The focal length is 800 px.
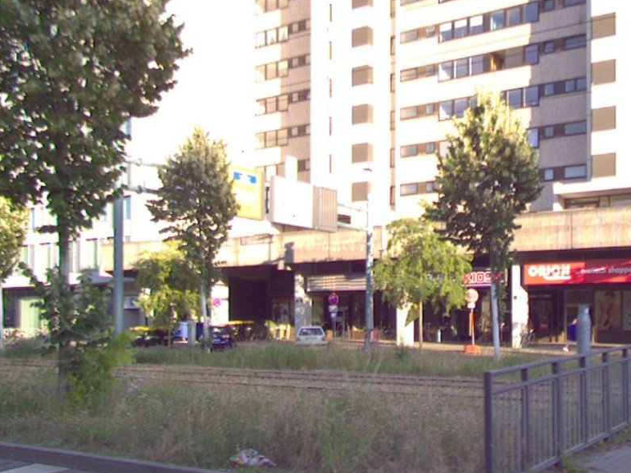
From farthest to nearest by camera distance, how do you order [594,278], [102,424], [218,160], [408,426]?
[594,278]
[218,160]
[102,424]
[408,426]

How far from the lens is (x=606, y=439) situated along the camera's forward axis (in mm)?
7476

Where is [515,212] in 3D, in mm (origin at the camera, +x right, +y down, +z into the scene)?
(5086, -581, 20025)

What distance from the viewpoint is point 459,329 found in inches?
1954

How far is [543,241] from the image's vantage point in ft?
125

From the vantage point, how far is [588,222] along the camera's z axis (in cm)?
3686

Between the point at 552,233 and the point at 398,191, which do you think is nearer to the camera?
the point at 552,233

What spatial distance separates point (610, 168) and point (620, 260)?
1148 centimetres

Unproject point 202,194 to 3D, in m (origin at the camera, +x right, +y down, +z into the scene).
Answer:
(-3.45, -1.24, 25.56)

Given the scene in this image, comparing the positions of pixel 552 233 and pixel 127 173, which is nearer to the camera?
pixel 127 173

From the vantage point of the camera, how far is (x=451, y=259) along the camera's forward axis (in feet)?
119

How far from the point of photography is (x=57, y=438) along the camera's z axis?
876 cm

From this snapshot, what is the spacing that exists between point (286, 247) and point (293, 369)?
90.5 ft

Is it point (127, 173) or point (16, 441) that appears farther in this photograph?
point (127, 173)

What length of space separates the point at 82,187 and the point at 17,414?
290 centimetres

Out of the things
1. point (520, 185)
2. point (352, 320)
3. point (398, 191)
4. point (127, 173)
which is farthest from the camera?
point (398, 191)

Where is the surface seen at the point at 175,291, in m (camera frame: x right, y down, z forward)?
(-7.69, 3.03, 45.55)

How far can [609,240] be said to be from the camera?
119 feet

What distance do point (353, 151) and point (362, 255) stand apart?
51.9 feet

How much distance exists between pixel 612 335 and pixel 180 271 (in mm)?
24420

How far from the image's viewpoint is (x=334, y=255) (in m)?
46.0

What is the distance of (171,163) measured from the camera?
84.2ft

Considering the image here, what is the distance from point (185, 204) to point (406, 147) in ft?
106
